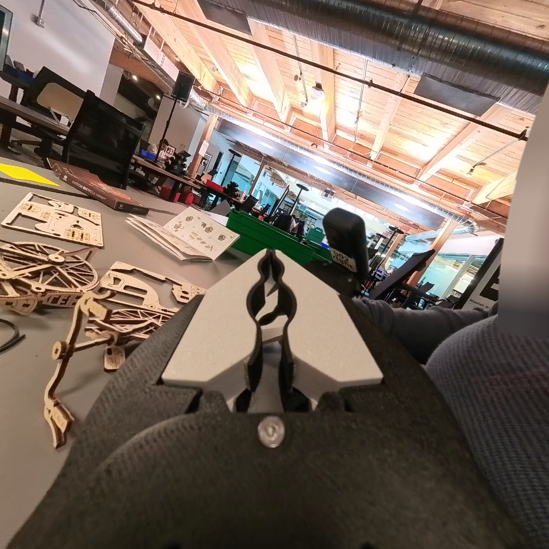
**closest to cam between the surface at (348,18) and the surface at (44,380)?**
The surface at (44,380).

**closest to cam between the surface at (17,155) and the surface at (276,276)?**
The surface at (276,276).

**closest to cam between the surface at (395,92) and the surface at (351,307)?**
The surface at (351,307).

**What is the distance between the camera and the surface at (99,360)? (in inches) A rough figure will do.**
6 inches.

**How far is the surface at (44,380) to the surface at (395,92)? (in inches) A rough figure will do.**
159 inches.

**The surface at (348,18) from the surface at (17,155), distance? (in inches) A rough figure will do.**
165 inches.

